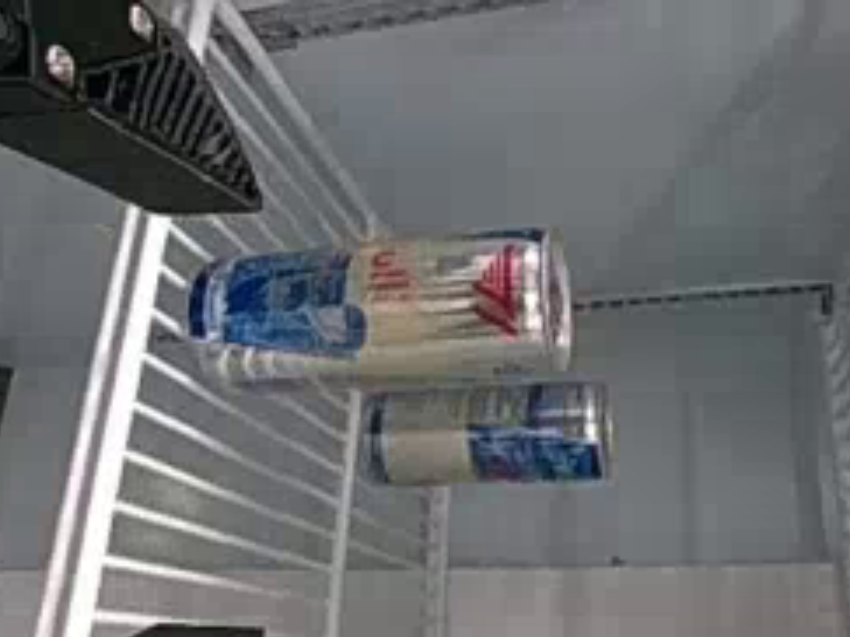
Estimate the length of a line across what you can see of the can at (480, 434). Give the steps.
Actual size ≈ 13.0 cm
Opposite edges: (364, 437), (609, 431)
Size in pixels = sqrt((609 - 364)^2 + (437 - 431)^2) = 245 px
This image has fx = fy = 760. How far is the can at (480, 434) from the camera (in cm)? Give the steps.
Depth = focal length * actual size / size in pixels = 760 * 13.0 / 245 = 40.3 cm
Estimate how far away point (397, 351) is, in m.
0.26
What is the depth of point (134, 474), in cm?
65.3
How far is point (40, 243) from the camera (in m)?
0.50
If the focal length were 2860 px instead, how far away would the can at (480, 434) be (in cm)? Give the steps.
Depth = focal length * actual size / size in pixels = 2860 * 13.0 / 245 = 151.8 cm
